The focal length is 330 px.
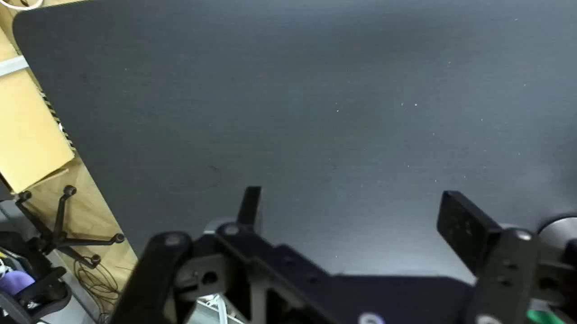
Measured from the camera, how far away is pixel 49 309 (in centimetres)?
180.5

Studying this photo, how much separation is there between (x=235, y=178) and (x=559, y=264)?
59.9 centimetres

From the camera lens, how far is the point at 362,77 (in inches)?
20.09

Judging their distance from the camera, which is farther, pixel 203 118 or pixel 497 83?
pixel 203 118

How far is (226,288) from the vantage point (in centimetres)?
11.7

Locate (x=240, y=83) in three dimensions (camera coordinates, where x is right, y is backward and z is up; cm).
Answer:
(-8.4, -55.7, 13.5)

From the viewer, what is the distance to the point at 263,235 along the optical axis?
2.464 ft

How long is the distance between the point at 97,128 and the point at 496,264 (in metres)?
0.743

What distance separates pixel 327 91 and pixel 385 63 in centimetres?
9.8

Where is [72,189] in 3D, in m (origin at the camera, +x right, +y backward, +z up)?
(-1.329, -2.015, -0.156)

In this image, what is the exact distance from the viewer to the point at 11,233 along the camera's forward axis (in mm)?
1881

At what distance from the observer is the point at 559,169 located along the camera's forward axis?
0.527m

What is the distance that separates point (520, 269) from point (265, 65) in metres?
0.490

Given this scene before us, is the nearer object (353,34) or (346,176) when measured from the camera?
(353,34)

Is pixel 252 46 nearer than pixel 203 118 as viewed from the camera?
Yes

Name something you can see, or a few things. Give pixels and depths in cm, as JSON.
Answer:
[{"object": "flask", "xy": [560, 231], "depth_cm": 55.6}]

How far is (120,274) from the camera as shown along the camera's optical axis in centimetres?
238.3

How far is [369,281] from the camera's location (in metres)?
0.096
